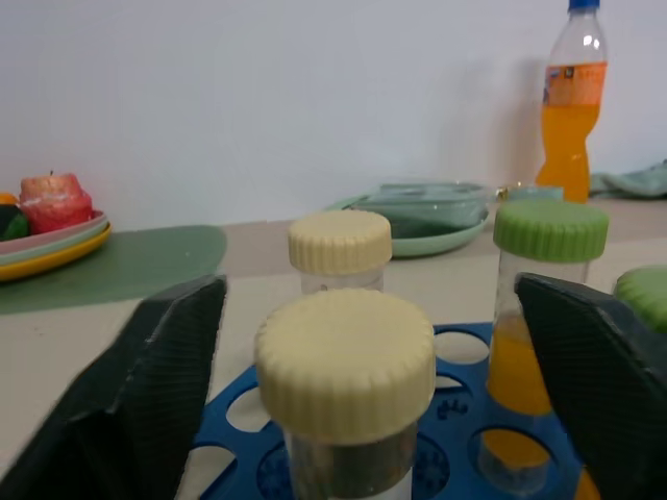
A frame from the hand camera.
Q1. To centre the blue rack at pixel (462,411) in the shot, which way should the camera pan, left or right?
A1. right

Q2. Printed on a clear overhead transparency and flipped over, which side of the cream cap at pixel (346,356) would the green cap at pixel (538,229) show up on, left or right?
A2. left

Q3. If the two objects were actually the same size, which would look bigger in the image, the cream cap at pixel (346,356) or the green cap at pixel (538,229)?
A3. the cream cap

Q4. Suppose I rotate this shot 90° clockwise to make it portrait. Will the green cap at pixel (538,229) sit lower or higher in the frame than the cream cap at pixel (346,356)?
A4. lower

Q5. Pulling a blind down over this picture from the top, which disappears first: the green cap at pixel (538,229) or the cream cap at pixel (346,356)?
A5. the green cap

